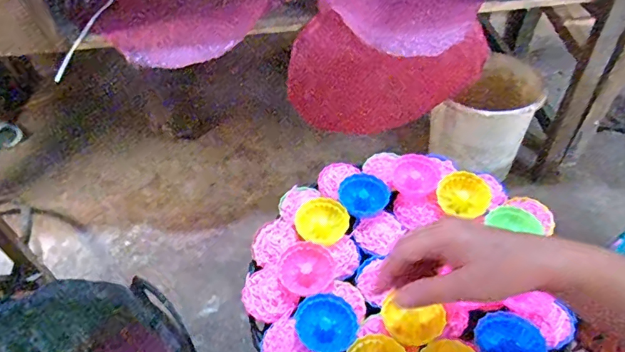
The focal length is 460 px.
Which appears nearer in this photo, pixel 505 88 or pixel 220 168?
pixel 505 88

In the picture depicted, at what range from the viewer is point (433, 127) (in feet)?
3.40

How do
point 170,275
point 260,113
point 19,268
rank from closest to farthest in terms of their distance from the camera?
point 19,268
point 170,275
point 260,113

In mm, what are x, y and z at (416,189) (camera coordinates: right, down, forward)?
(128, 17, 561)

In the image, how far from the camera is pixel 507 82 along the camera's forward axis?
1.07m

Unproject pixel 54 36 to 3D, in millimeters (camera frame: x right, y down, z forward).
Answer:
(-461, -251, 815)

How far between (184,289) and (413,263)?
0.74m

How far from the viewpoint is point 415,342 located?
452 mm

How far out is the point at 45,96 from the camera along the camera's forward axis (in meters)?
1.31

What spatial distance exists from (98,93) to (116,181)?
0.971 ft

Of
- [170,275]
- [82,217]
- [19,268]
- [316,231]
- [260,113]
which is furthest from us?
[260,113]

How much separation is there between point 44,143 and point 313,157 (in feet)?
2.62

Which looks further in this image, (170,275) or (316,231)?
(170,275)

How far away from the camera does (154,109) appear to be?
1.33 metres

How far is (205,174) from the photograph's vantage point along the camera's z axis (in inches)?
48.34

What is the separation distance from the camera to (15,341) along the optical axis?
0.58 metres

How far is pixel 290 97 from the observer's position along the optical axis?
116.4cm

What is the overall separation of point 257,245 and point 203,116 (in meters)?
0.81

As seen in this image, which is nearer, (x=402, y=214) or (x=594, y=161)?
(x=402, y=214)

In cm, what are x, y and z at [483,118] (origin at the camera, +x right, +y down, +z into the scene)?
(33.9, -11.5, 90.4)

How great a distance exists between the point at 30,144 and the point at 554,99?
1410mm

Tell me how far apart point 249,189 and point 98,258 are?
0.38 m

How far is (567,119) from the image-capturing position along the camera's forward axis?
1068 mm
